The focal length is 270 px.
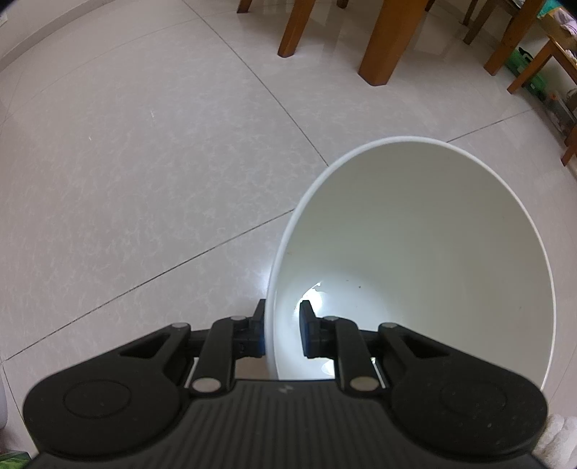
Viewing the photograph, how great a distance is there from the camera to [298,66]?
597 mm

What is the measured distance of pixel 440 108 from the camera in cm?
61.1

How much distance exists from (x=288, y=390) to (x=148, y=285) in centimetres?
39.2

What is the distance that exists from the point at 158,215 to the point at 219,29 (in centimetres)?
67.5

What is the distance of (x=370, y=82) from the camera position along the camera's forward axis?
1.937 feet

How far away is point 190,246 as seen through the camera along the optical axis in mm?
416

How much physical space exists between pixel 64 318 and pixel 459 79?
4.319ft

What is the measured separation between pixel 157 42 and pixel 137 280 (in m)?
0.759

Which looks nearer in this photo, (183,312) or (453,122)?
(183,312)

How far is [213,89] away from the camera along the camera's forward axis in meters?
0.544

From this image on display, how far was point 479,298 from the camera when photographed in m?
0.205

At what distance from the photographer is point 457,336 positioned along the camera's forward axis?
213mm

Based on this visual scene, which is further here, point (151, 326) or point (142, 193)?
point (142, 193)

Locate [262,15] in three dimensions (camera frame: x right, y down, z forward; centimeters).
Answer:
(-7.9, -80.3, 69.3)

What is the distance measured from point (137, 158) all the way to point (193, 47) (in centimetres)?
43.3

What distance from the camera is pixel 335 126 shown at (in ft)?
1.754

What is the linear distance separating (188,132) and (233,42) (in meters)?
0.388

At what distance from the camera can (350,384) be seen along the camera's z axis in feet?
0.205

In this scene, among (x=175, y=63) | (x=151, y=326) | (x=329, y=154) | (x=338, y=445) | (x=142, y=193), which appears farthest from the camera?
(x=175, y=63)

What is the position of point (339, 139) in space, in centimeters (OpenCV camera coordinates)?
(11.3, -21.7, 52.3)

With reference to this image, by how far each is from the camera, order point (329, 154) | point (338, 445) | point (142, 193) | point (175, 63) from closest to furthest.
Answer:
point (338, 445) → point (142, 193) → point (329, 154) → point (175, 63)

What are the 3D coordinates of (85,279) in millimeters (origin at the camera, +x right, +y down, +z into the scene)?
(-347, 60, 374)

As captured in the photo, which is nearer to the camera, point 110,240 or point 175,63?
point 110,240
